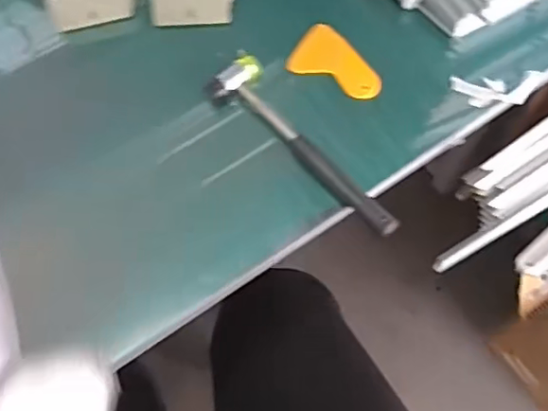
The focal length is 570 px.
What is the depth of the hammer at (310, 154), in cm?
58.0
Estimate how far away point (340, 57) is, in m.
0.63
